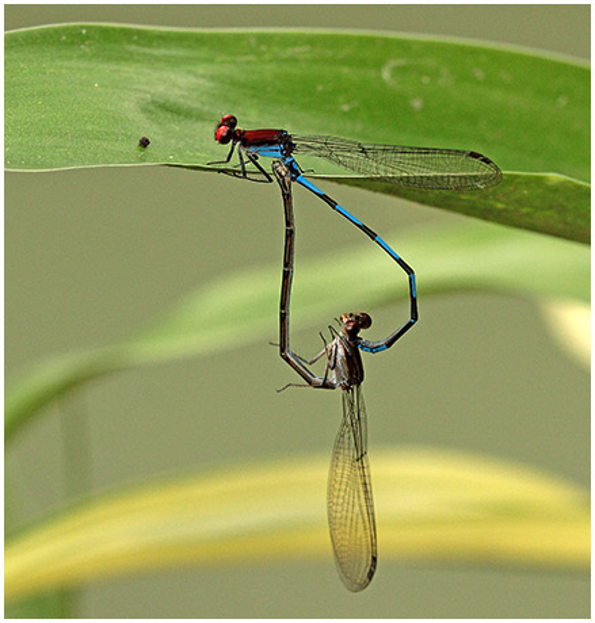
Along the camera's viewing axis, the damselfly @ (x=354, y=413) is 125 mm out.
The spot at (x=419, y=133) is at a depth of 118 mm.
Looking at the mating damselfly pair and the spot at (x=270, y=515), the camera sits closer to the mating damselfly pair.
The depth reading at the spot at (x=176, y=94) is 106 mm.
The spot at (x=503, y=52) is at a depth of 123 mm.
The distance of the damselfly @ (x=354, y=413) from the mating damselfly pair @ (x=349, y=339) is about 14 mm.
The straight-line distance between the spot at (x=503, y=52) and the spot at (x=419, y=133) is 14 mm.
